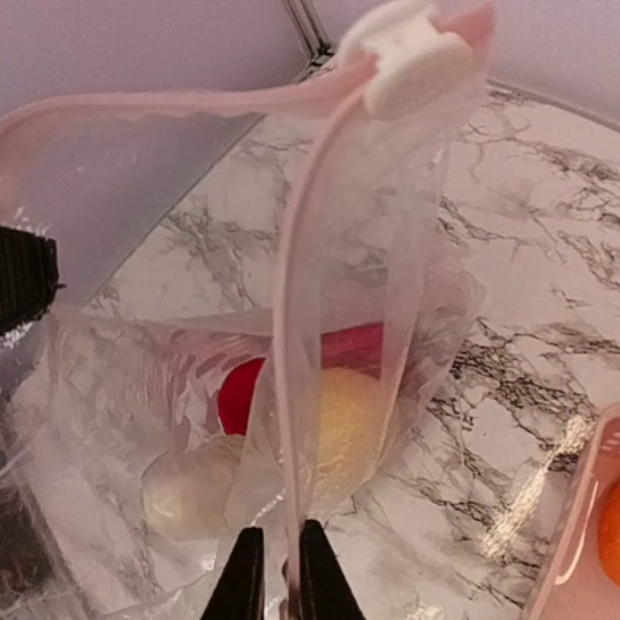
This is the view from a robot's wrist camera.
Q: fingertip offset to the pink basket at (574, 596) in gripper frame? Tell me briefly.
20 cm right, 18 cm down and 5 cm forward, gripper frame.
